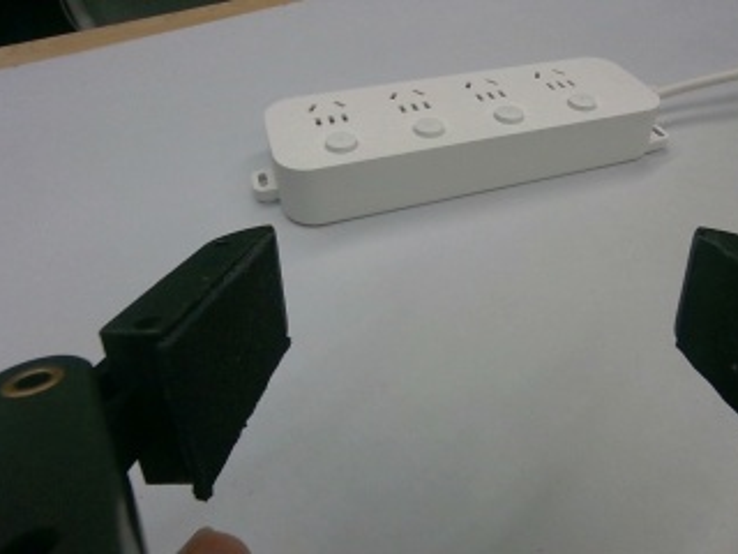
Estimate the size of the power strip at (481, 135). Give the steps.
True span ~ 19.3 cm
Edge pixels: (275, 165), (656, 111)
Apparent span = sqrt((656 - 275)**2 + (165 - 111)**2) = 385 px
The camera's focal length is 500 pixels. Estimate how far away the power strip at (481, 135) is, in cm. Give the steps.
Distance = focal length * true span / apparent span = 500 * 19.3 / 385 = 25.1 cm
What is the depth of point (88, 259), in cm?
21.9
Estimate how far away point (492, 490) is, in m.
0.150
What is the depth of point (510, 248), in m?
0.228
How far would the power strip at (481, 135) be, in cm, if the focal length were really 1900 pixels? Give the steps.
Distance = focal length * true span / apparent span = 1900 * 19.3 / 385 = 95.2 cm
